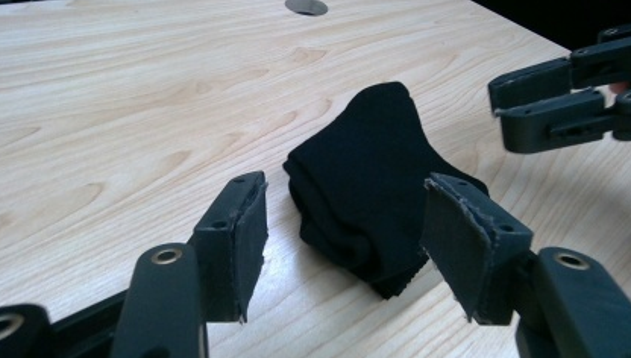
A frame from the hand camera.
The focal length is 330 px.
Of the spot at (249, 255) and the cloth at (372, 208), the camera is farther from the cloth at (372, 208).
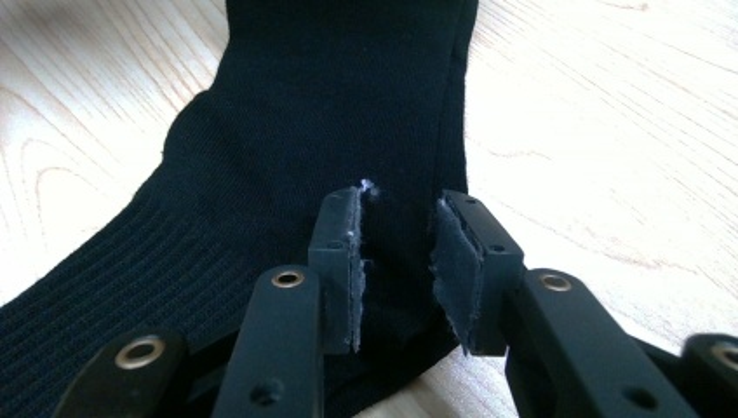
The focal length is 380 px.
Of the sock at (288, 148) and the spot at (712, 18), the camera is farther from the spot at (712, 18).
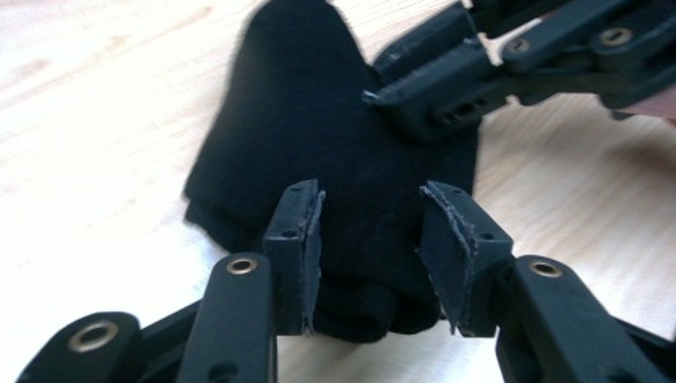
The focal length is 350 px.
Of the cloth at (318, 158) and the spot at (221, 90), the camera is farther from the spot at (221, 90).
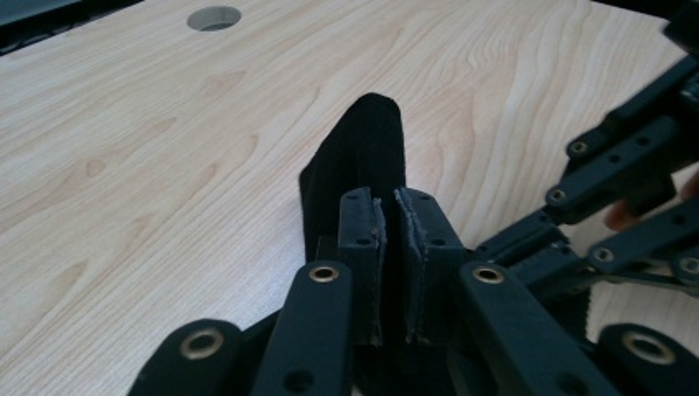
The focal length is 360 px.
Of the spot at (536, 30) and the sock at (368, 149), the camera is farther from the spot at (536, 30).
